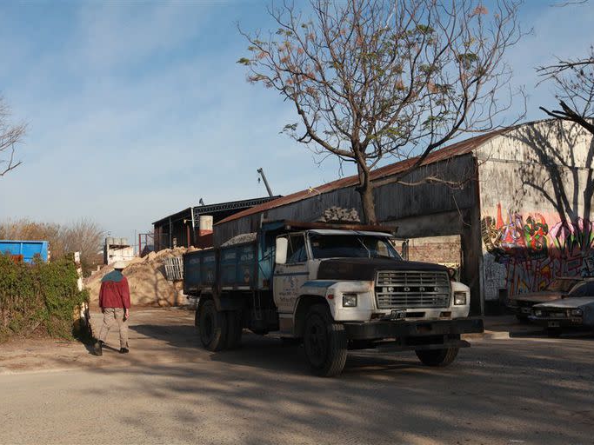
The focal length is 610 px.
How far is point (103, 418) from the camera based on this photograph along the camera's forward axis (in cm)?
657

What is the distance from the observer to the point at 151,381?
29.9 ft

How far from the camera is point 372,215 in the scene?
694 inches

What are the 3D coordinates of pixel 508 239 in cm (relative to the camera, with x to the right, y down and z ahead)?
(777, 62, 2241)

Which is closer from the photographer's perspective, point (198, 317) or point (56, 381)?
point (56, 381)

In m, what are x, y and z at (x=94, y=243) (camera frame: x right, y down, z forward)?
(-23.79, 2.50, 71.06)

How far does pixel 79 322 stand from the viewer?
46.3ft

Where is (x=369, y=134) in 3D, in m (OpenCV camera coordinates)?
(2.08, -2.54, 17.49)

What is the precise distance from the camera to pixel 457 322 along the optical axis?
9167mm

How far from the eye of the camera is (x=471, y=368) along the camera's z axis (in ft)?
31.8

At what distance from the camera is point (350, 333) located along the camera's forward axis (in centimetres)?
866

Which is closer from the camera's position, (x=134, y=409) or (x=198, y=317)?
(x=134, y=409)

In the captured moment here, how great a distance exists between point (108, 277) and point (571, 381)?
8.74 meters

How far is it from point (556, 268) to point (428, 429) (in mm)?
19865

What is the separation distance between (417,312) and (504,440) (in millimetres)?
3709

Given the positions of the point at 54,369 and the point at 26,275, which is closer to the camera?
the point at 54,369

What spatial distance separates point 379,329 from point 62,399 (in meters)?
4.34

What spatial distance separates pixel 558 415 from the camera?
6370 mm

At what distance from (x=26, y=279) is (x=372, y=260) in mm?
8016

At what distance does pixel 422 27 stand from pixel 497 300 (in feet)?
34.6

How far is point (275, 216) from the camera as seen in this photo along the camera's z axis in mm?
35894

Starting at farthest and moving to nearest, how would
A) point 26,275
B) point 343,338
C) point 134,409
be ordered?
point 26,275
point 343,338
point 134,409

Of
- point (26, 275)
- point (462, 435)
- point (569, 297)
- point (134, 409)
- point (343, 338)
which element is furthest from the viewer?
point (569, 297)
